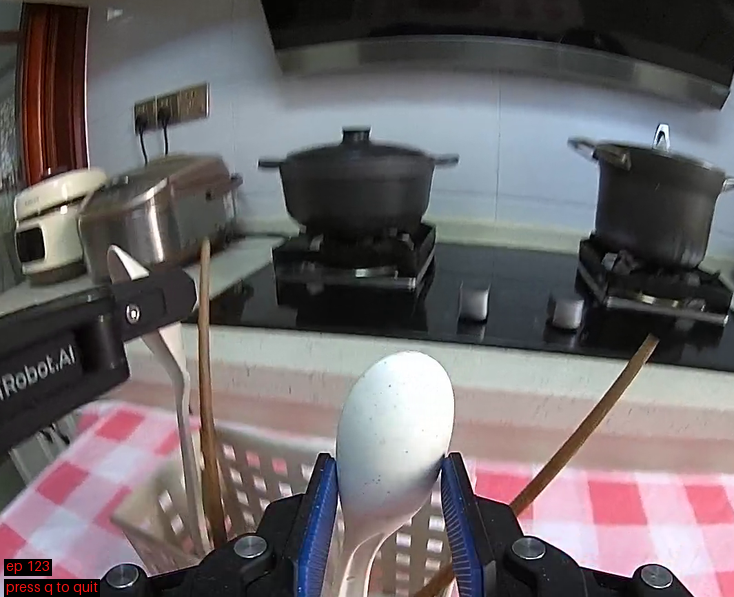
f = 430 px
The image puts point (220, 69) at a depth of 90.4 centimeters.
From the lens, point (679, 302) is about 47.6 centimeters away.
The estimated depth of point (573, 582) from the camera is 5.6 centimeters.
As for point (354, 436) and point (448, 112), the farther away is point (448, 112).
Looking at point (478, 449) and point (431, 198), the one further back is point (431, 198).
